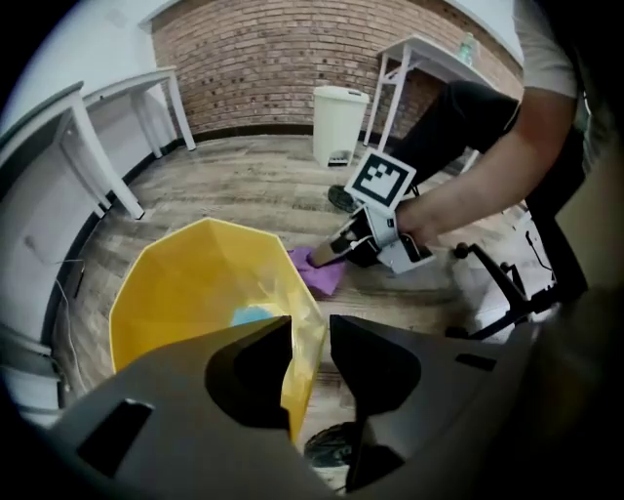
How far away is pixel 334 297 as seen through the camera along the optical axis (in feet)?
1.283

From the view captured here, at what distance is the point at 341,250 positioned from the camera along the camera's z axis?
19.6 centimetres

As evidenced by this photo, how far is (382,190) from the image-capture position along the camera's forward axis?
0.152m

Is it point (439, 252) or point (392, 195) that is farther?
point (439, 252)

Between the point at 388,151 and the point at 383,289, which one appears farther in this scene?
the point at 388,151

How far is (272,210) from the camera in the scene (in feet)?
1.825

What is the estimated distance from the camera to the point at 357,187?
6.41 inches

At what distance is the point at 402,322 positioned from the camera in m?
0.356

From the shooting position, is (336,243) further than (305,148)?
No

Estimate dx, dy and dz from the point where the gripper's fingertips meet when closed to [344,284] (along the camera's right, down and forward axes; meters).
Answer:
(0.086, 0.057, 0.300)

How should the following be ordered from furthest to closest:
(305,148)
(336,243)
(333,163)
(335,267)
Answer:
(305,148), (333,163), (335,267), (336,243)

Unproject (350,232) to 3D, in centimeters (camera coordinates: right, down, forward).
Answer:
(5.1, -1.8, 19.2)

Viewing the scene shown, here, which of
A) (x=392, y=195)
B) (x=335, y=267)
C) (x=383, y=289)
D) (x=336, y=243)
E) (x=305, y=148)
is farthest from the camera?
(x=305, y=148)

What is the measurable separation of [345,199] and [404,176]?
0.448m

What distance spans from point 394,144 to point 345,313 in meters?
1.451

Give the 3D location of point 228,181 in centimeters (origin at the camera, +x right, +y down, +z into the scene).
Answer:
(-43.4, -33.9, 66.6)

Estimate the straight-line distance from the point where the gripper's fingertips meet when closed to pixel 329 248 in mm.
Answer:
108

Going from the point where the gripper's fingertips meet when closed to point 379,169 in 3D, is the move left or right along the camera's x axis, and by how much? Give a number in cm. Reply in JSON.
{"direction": "right", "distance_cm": 7.0}

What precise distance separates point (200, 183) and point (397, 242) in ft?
3.092

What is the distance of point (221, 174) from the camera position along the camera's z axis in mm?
705

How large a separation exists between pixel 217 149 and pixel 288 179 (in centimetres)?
79.0

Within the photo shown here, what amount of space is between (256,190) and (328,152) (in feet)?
1.395

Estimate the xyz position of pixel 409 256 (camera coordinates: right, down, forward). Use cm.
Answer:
(13.0, 1.3, 17.6)

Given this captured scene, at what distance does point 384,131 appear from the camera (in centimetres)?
66.2

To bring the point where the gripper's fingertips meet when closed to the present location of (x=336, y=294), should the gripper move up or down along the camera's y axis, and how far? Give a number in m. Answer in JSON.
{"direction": "down", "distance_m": 0.081}

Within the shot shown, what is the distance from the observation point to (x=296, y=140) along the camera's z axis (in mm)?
1008

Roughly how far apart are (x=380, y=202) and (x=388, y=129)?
85.5 cm
